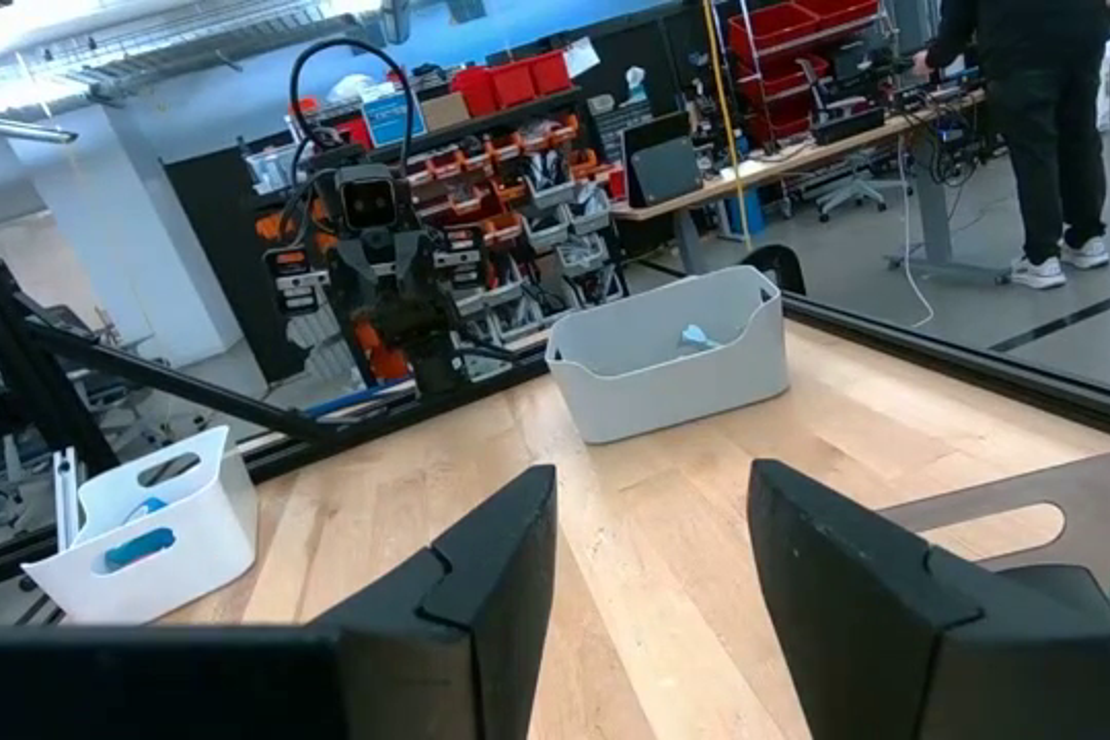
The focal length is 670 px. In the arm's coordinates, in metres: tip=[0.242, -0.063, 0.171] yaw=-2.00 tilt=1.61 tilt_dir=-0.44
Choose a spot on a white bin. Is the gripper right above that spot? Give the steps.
White bin: at (640, 383)
Going straight down, the gripper lands: below the picture
Offset right in the picture ≈ -0.005 m
Offset up in the picture ≈ 0.397 m
Picture right, in the arm's axes = (cos(yaw), sin(yaw)) = (cos(-2.00), sin(-2.00)) = (-0.416, -0.909)
Picture up, in the arm's axes = (-sin(yaw), cos(yaw)) = (0.909, -0.416)
Move = offset right × picture right + offset up × picture up = -0.005 × (-0.416, -0.909) + 0.397 × (0.909, -0.416) = (0.363, -0.161) m
Target = tip + move = (0.242, -0.063) + (0.363, -0.161) = (0.605, -0.224) m
Distance to move = √(0.363² + (-0.161)²) = 0.397 m
Lined up (within 0.02 m)? 0.397 ≥ 0.02, so no
